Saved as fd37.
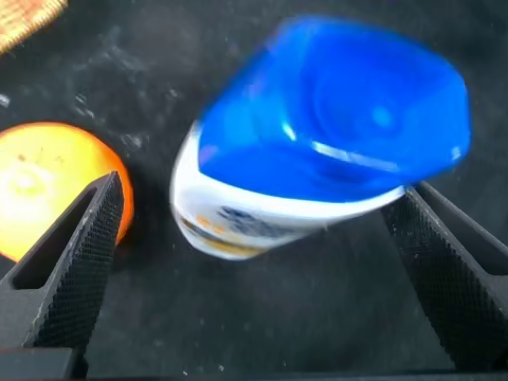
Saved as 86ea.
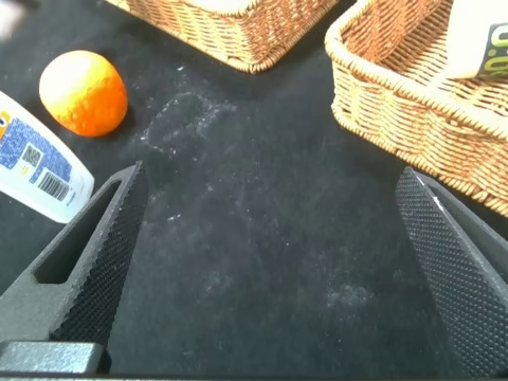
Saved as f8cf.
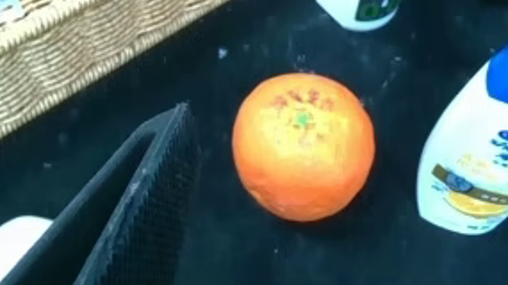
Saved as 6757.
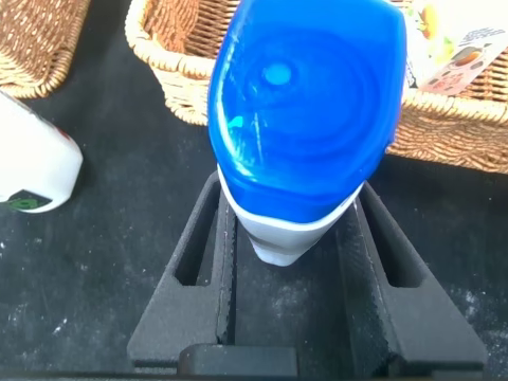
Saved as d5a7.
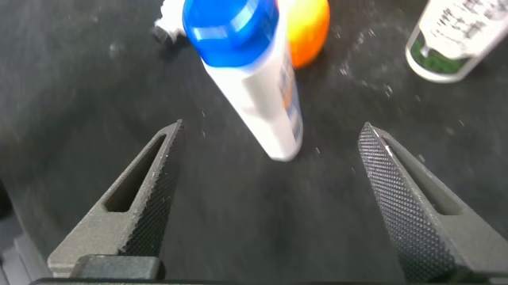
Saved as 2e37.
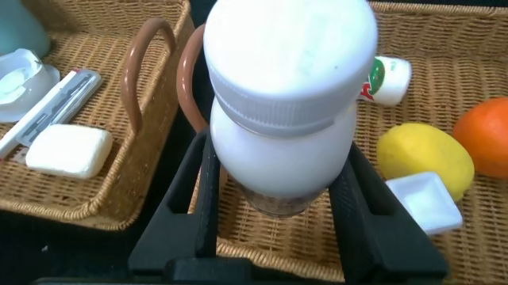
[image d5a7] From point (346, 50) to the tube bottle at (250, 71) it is 186mm.
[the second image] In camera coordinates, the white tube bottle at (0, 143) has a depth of 230mm.
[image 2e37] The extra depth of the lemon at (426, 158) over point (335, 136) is 126mm.
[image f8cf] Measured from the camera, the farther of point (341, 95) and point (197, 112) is point (197, 112).
